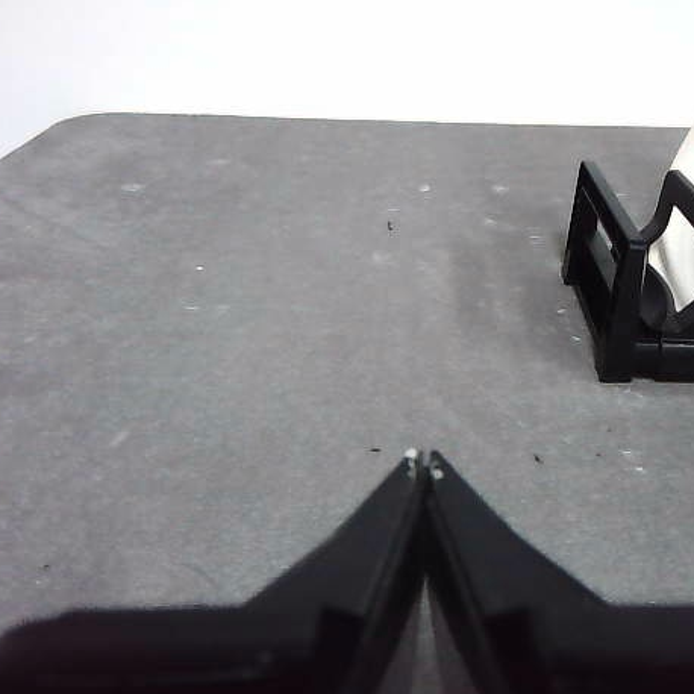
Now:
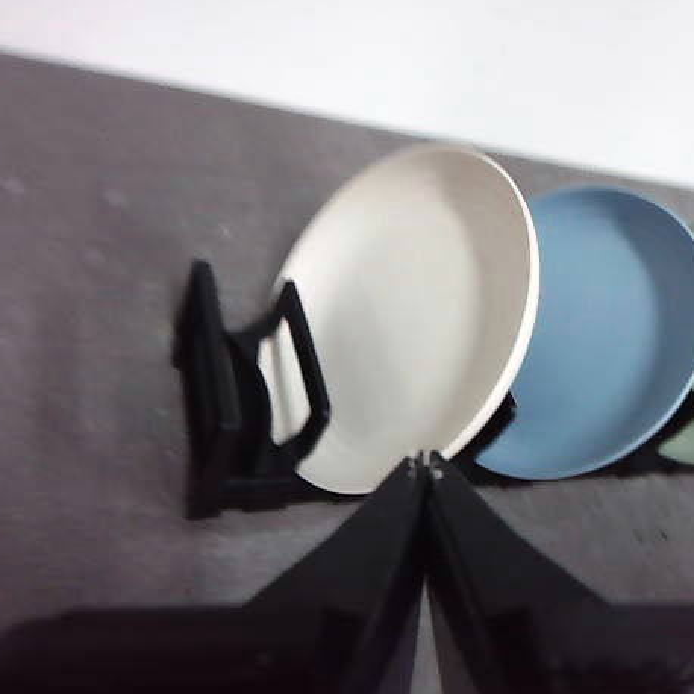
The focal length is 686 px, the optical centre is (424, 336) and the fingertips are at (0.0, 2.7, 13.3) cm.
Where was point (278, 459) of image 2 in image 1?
[685, 326]
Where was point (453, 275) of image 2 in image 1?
out of view
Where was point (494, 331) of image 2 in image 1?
out of view
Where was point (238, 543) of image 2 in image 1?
[656, 401]
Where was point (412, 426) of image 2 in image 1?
out of view
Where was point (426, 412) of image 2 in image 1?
out of view
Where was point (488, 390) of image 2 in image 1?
out of view
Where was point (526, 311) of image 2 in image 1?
out of view
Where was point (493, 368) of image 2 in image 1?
out of view
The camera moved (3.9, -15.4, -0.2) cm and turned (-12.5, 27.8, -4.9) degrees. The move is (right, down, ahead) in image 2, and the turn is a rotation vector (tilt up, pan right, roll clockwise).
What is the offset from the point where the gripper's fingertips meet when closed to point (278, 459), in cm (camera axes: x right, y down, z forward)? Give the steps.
Same point in image 1: (685, 326)
Lens distortion: small
Without the rotation = (685, 326) rotated by (12.5, -27.8, 4.9) degrees = (348, 183)
Shift in y = 183 − 459 = -276 px
Pixels from centre = 183 − 336 = -153 px
Depth = (focal length × move down − pixels from centre × move ahead) ÷ shift = (686 × (-15.4) − (-153) × (-0.2)) ÷ (-276) = (-10564.4 − 30.6) ÷ (-276) = -10595 ÷ (-276) = 38.4 cm
Right of the camera = (x − centre x) × depth ÷ focal length = (278 − 424) × 38.4 ÷ 686 = -8.2 cm
Down from the camera = (y − centre y) × depth ÷ focal length = (459 − 336) × 38.4 ÷ 686 = 6.9 cm
Offset = (right, down, depth) − fingertips = (-8.2, 6.9, 38.4) − (0.0, 2.7, 13.3) = (-8.2, 4.2, 25.1) cm
Would the fingertips close on that exact spot? no
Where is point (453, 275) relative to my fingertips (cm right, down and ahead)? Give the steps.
Same point in image 1: out of view, so can't triangulate
Depth by eye ≈ 39.2 cm
Right of the camera = (x − centre x) × depth ÷ focal length = (453 − 424) × 39.2 ÷ 686 = 1.7 cm
Down from the camera = (y − centre y) × depth ÷ focal length = (275 − 336) × 39.2 ÷ 686 = -3.5 cm
Offset = (right, down, depth) − fingertips = (1.7, -3.5, 39.2) − (0.0, 2.7, 13.3) = (1.7, -6.2, 25.9) cm
Would the fingertips close on that exact spot? no
